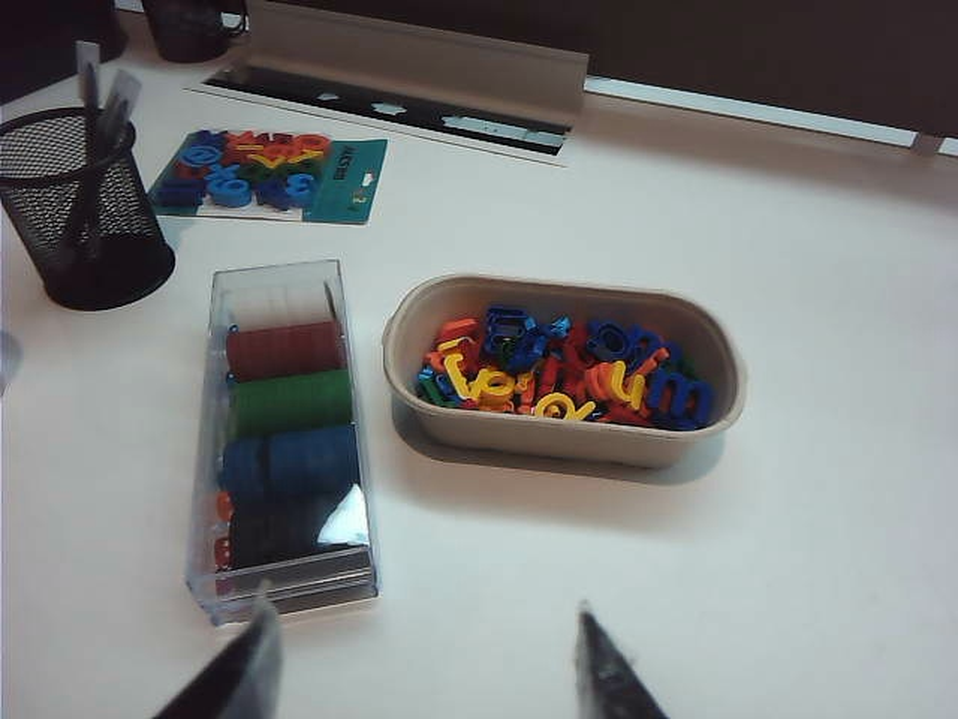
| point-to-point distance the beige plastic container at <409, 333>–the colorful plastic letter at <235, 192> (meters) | 0.24 |
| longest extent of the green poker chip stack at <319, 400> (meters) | 0.06 |
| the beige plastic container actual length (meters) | 0.19 |
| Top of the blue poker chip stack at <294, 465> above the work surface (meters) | 0.04 |
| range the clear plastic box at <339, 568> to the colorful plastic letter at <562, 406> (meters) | 0.14 |
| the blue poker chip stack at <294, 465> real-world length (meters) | 0.06 |
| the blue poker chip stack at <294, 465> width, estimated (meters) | 0.03 |
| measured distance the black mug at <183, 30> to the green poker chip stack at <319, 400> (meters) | 0.56 |
